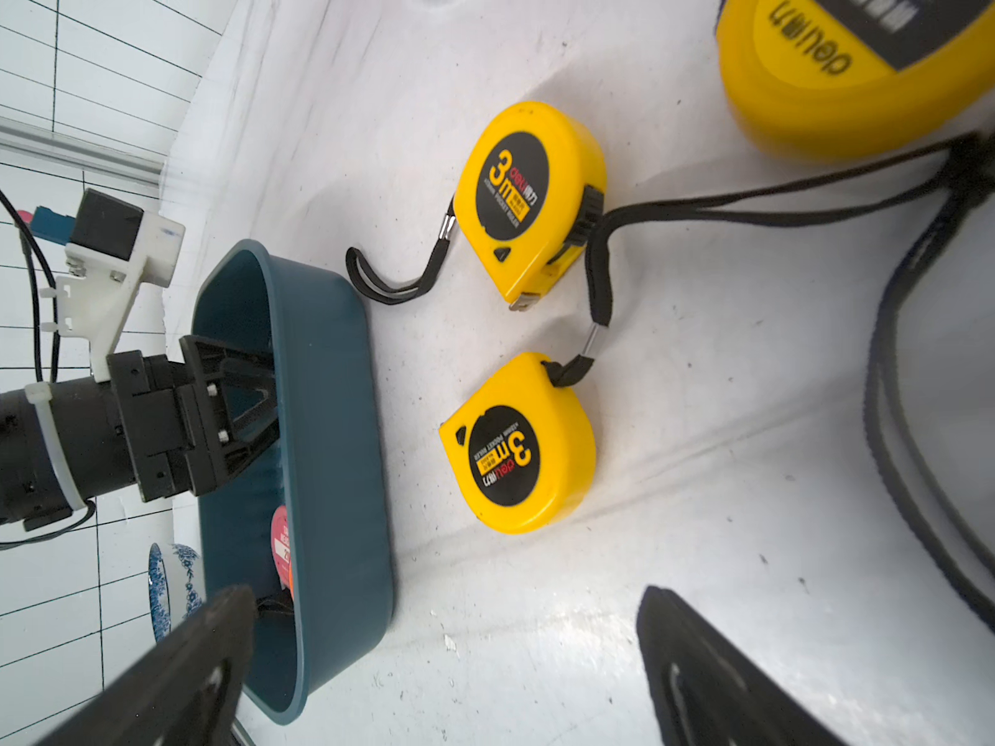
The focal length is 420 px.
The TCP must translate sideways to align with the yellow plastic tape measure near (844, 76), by 0.083 metres right.
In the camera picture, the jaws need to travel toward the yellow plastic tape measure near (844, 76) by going up.
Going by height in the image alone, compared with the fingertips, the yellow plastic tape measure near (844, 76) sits higher.
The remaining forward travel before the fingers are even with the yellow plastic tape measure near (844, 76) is 0.043 metres.
